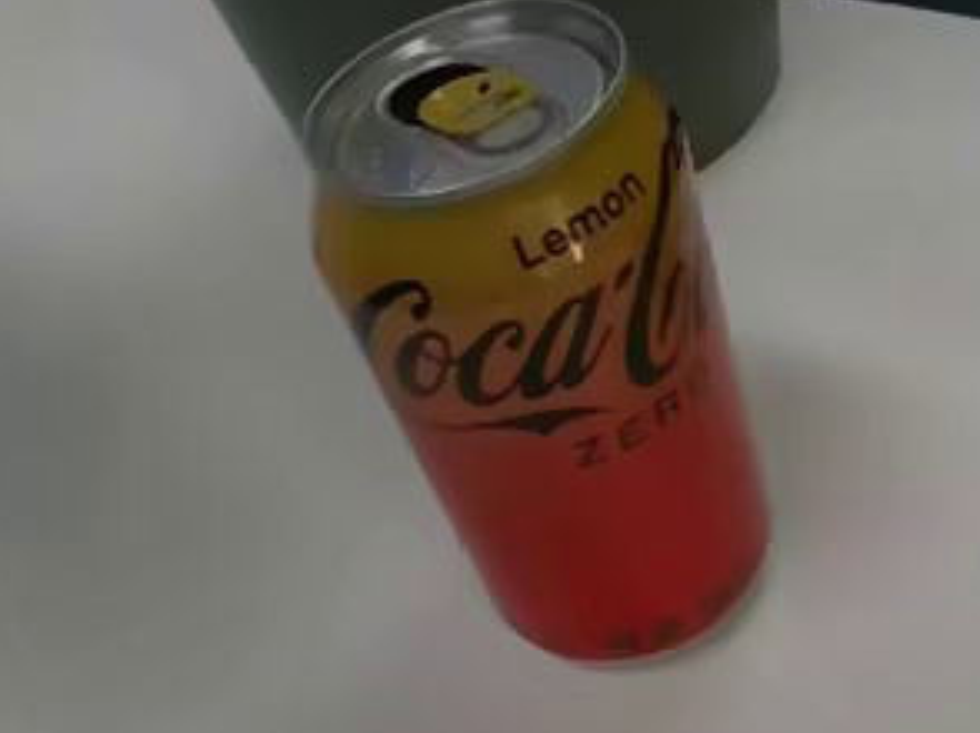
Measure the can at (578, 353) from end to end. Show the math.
True size ~ 13.4 cm
Edge pixels: (414, 25), (715, 627)
Size in pixels = sqrt((715 - 414)**2 + (627 - 25)**2) = 673 px
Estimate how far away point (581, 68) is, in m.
0.215
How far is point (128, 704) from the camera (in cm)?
32.2
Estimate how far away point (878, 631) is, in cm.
28.6
